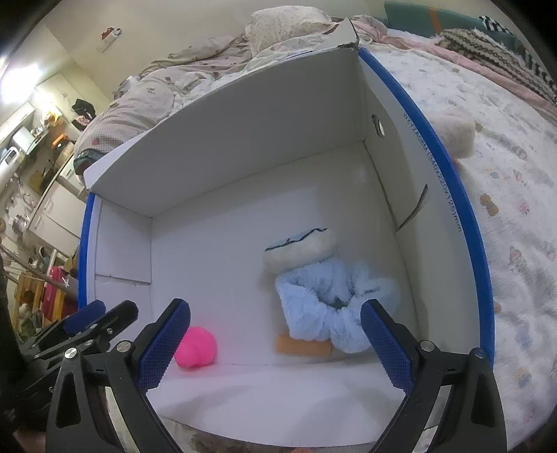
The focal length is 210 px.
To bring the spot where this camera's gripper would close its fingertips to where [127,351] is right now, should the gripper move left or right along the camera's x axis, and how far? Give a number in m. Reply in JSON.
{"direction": "left", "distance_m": 0.057}

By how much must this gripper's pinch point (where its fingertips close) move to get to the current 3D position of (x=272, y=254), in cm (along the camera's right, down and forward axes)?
(-0.5, -2.6, 4.2)

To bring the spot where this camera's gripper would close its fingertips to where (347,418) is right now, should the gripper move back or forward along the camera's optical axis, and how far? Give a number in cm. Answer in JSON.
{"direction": "back", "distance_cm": 5.1}

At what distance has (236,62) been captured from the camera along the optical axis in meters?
0.85

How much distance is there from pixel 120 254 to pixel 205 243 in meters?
0.12

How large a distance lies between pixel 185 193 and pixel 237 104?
15.2cm

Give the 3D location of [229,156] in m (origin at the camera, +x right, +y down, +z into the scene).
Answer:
(-0.050, -0.090, 0.211)

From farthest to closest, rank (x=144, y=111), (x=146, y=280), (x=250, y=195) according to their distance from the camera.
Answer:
(x=144, y=111) > (x=146, y=280) > (x=250, y=195)

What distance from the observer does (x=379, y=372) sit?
123mm

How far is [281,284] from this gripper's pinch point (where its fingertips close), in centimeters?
3.9

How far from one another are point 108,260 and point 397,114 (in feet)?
1.06

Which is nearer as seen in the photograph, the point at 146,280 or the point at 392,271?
the point at 392,271

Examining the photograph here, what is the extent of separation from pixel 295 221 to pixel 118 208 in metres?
0.25

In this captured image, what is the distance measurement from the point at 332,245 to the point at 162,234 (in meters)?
0.24

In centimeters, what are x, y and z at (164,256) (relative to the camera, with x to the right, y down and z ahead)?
(-15.9, 2.2, 27.3)

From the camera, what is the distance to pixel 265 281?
0.21 meters

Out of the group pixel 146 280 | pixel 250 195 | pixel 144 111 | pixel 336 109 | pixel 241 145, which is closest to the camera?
pixel 336 109

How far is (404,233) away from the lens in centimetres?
15.8

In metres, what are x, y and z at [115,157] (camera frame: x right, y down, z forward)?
(-0.247, -0.128, 0.240)

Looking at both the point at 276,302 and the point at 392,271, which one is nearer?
the point at 392,271

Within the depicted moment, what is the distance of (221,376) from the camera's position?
6.67 inches

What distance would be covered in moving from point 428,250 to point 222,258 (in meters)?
0.20

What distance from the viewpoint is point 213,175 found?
236 millimetres

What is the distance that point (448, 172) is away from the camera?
0.07m

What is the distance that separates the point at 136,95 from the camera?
0.53 m

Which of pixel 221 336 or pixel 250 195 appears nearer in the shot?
pixel 221 336

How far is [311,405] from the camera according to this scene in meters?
0.10
